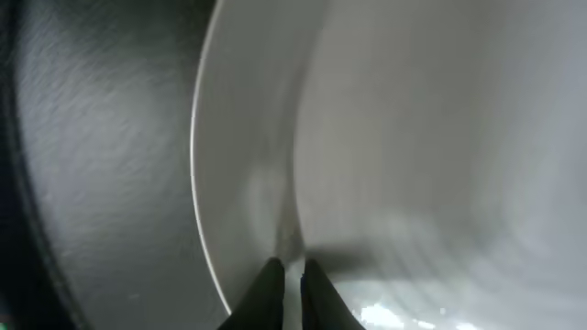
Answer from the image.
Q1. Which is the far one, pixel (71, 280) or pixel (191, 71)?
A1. pixel (71, 280)

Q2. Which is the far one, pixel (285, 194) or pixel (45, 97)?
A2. pixel (45, 97)

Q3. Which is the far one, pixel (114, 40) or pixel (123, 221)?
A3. pixel (123, 221)

